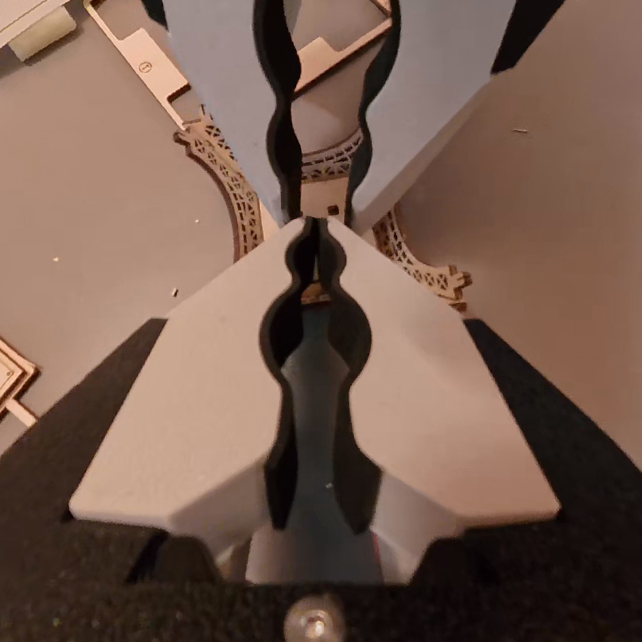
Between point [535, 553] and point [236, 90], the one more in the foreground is point [535, 553].
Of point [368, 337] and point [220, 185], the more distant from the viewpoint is point [220, 185].
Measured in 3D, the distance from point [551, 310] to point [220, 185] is 10.7 centimeters.
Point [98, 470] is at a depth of 7.1 centimeters.
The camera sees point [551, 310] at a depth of 15.1 centimeters.
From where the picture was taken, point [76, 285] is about 16.5 centimeters away.
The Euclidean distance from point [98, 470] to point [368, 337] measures 5.0 centimeters.
